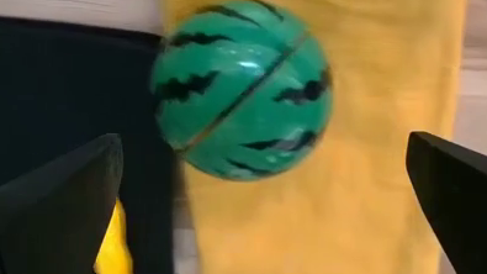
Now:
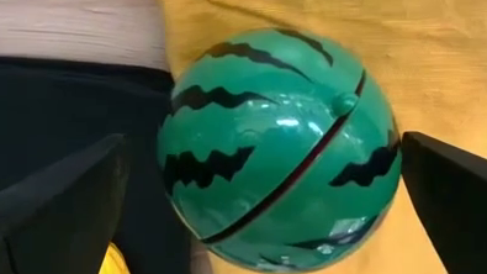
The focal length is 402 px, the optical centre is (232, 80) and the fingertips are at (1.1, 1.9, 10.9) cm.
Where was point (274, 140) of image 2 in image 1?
[235, 68]
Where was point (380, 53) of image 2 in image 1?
[326, 25]
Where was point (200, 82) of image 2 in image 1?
[185, 29]
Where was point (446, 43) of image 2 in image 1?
[378, 20]
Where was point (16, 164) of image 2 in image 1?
[34, 109]
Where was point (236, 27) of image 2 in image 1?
out of view
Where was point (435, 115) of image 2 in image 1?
[373, 78]
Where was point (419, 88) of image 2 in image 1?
[359, 56]
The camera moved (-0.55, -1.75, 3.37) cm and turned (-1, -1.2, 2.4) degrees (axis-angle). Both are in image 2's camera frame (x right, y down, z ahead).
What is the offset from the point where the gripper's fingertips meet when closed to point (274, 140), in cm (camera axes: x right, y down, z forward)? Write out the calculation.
Match in image 1: (235, 68)
Lens distortion: small
Corrected for the turn = (235, 68) rotated by (1, 1.2, -2.4) degrees = (243, 61)
Shift in y = 61 - 140 = -79 px
Pixels from centre = 61 - 80 = -19 px
Depth = (focal length * move down - pixels from centre * move ahead) / shift = (402 * (-1.75) - (-19) * 3.37) / (-79) = (-703.5 - (-64.03)) / (-79) = -639.47 / (-79) = 8.1 cm
Right of the camera = (x - centre x) * depth / focal length = (274 - 232) * 8.1 / 402 = 0.8 cm
Down from the camera = (y - centre y) * depth / focal length = (140 - 80) * 8.1 / 402 = 1.2 cm
Offset = (right, down, depth) - fingertips = (0.8, 1.2, 8.1) - (1.1, 1.9, 10.9) = (-0.3, -0.7, -2.8) cm
Between the fingers? maybe
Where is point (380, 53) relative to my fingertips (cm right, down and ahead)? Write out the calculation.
Match in image 1: (326, 25)
Lens distortion: small
Corrected for the turn = (326, 25) rotated by (1, 1.2, -2.4) degrees = (333, 13)
Shift in x = 333 - 380 = -47 px
Pixels from centre = 333 - 232 = 101 px
Depth = (focal length * move right - pixels from centre * move ahead) / shift = (402 * (-0.55) - 101 * 3.37) / (-47) = (-221.1 - 340.37) / (-47) = -561.47 / (-47) = 11.9 cm
Right of the camera = (x - centre x) * depth / focal length = (380 - 232) * 11.9 / 402 = 4.4 cm
Down from the camera = (y - centre y) * depth / focal length = (53 - 80) * 11.9 / 402 = -0.8 cm
Offset = (right, down, depth) - fingertips = (4.4, -0.8, 11.9) - (1.1, 1.9, 10.9) = (3.3, -2.7, 1.0) cm
Between the fingers? no
